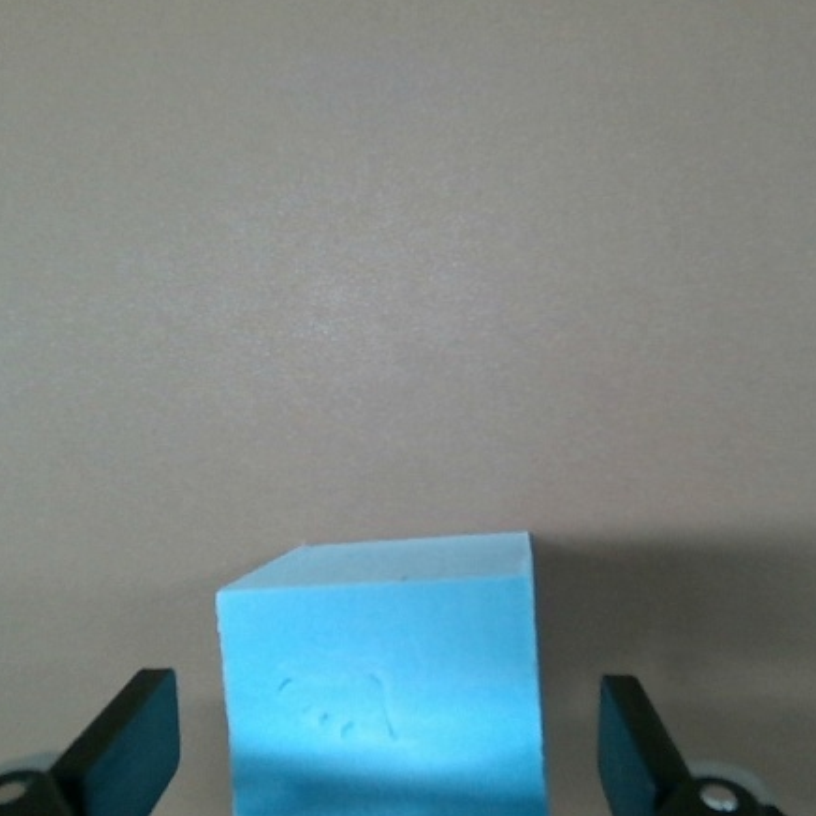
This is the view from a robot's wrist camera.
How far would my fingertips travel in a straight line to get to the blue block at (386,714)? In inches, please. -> 1.1
